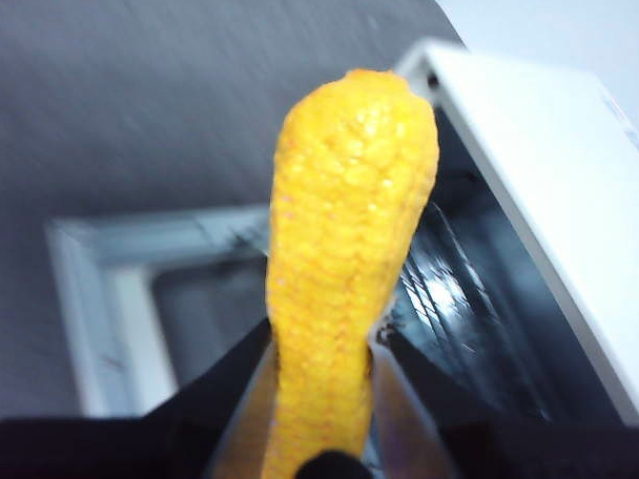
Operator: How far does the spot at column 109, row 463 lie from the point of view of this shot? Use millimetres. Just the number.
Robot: 53
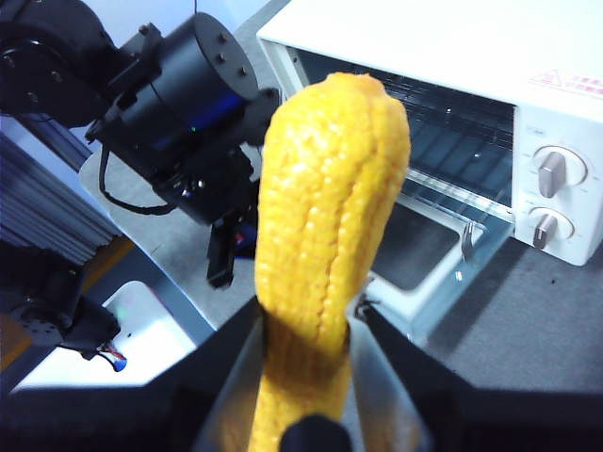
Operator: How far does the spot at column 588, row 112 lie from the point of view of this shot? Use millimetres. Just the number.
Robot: 268
